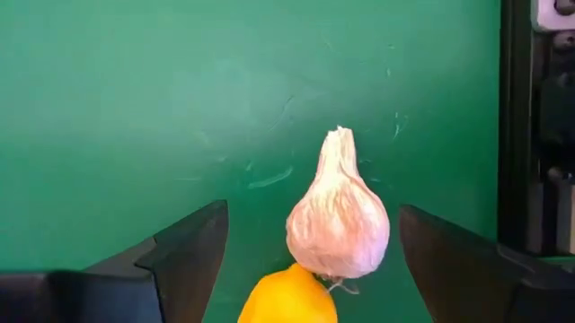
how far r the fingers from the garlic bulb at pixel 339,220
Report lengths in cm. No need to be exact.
The garlic bulb at pixel 339,220 is 2cm away.

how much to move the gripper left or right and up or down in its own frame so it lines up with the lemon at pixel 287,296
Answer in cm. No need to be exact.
It's 1cm to the left and 5cm down in the gripper's frame.

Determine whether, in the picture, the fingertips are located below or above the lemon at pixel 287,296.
In the picture, the fingertips are above the lemon at pixel 287,296.

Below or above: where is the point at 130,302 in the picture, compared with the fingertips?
The point at 130,302 appears below the fingertips in the picture.

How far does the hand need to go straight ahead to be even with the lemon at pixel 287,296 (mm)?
Roughly 7mm ahead of the tips.

